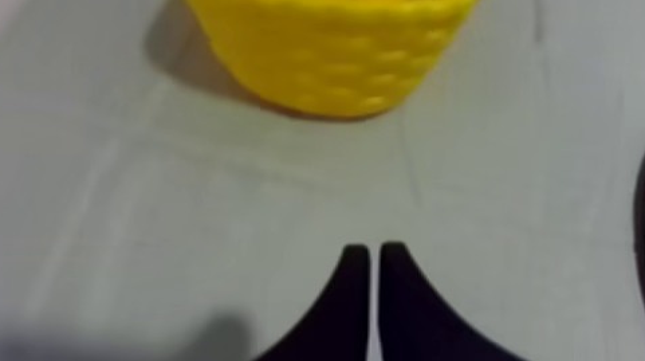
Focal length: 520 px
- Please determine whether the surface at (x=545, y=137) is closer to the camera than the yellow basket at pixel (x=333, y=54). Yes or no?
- No
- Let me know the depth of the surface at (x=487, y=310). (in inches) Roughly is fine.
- 12 in
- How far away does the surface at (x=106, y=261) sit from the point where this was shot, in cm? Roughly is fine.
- 30 cm
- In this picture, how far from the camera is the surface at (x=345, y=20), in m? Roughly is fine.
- 0.26 m
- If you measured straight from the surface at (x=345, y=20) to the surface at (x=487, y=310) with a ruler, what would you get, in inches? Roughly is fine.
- 7 in
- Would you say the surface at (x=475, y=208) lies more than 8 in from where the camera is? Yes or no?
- Yes
